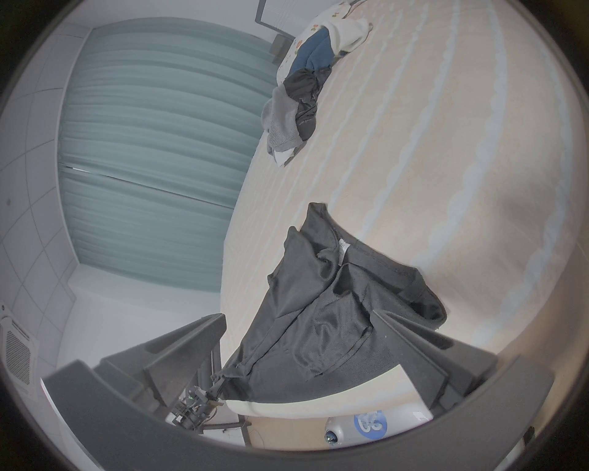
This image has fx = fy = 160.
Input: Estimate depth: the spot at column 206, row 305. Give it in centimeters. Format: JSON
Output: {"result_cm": 221.3}
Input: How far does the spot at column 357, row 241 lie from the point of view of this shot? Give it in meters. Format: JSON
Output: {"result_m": 0.181}
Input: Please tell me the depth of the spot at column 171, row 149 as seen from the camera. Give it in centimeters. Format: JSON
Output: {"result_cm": 115.1}
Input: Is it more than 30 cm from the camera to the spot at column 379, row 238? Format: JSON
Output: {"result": false}
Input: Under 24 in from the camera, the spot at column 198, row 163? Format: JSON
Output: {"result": false}
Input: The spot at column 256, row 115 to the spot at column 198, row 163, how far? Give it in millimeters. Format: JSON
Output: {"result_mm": 715}
